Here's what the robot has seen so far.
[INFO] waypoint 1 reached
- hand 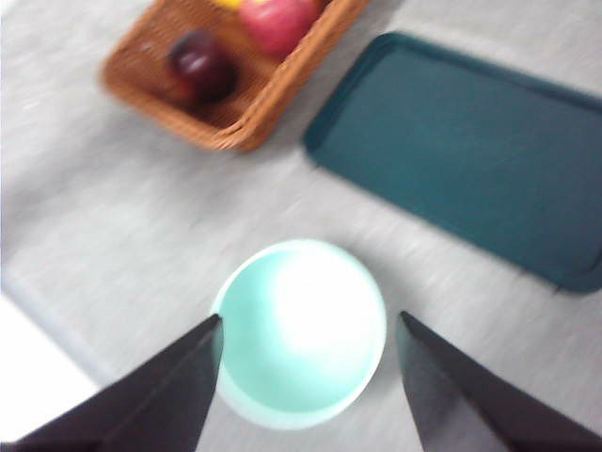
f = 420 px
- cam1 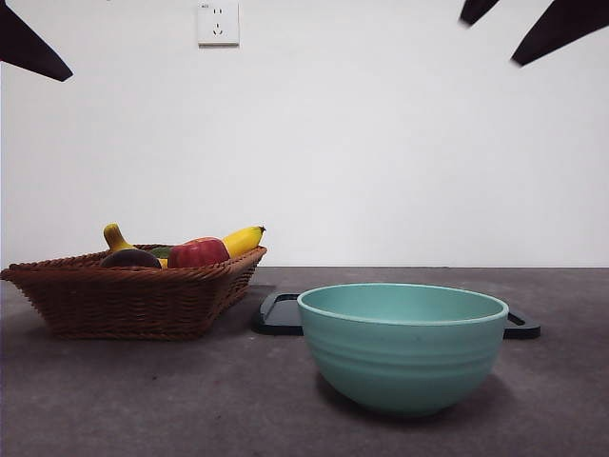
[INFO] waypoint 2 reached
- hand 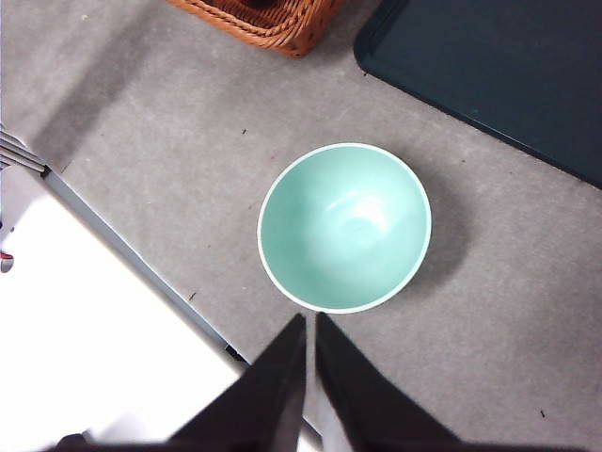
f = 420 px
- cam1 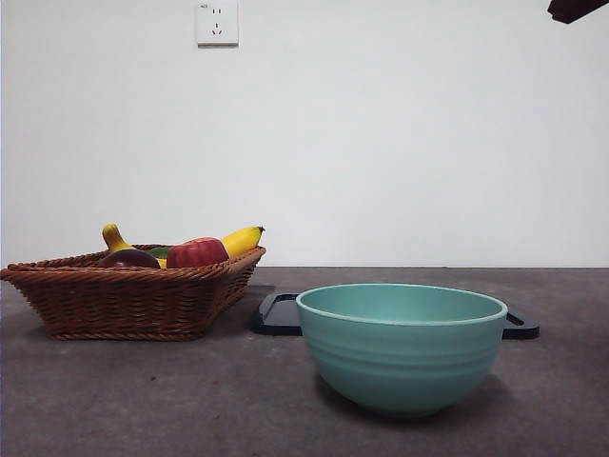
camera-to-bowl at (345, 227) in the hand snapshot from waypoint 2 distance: 32.8 centimetres.
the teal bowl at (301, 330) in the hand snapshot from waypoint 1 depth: 31.9 centimetres.
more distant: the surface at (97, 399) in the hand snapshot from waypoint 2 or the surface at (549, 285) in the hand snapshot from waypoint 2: The surface at (97, 399) in the hand snapshot from waypoint 2.
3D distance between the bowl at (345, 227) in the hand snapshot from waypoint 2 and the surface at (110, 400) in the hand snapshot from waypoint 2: 25.0 centimetres.
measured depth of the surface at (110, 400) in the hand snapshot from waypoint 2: 36.5 centimetres.
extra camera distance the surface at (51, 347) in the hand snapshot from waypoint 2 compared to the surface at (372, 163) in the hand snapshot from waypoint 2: 10.2 centimetres.
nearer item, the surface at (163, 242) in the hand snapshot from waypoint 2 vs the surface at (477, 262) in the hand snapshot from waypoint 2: The surface at (477, 262) in the hand snapshot from waypoint 2.
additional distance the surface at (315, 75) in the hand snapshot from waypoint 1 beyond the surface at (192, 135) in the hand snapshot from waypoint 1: 7.3 centimetres.
